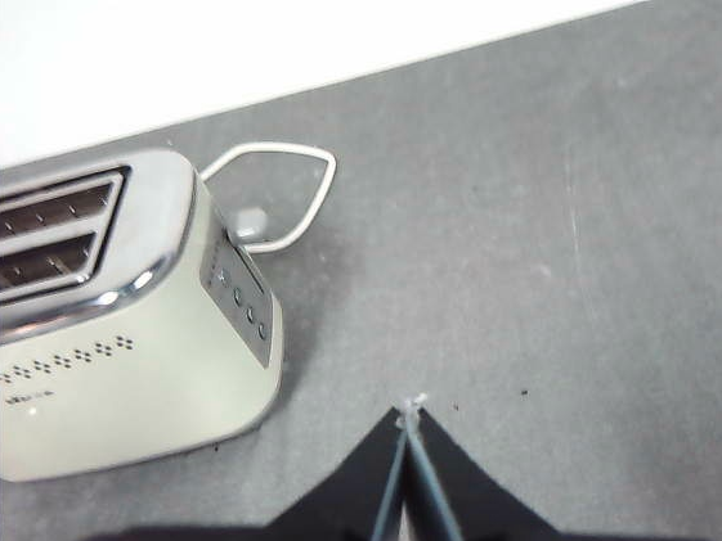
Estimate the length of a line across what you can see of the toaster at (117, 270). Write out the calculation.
Real size ~ 22.0 cm
Endpoints: (99, 161), (150, 456)
Size in the image = sqrt((150 - 99)**2 + (456 - 161)**2) = 299 px
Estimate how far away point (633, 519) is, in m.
0.367
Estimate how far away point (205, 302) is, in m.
0.371
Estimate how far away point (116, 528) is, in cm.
43.8
